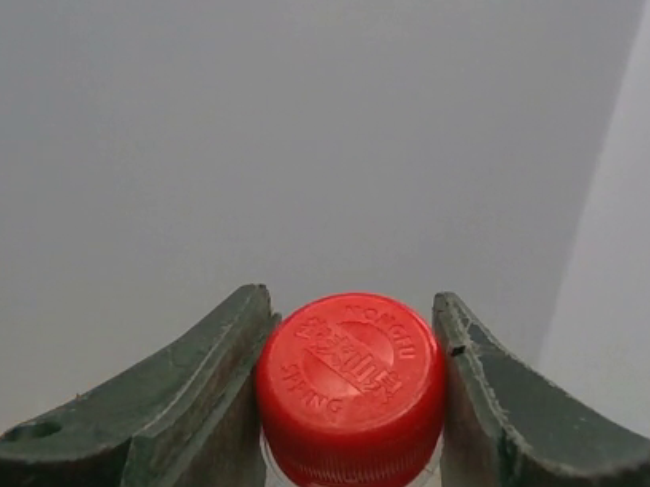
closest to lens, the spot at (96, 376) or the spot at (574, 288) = the spot at (96, 376)
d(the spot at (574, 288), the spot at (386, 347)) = 988 mm
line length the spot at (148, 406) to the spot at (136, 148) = 593 mm
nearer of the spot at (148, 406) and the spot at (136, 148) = the spot at (148, 406)
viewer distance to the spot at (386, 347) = 108 mm
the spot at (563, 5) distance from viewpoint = 830 mm
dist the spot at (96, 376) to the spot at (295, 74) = 367 mm
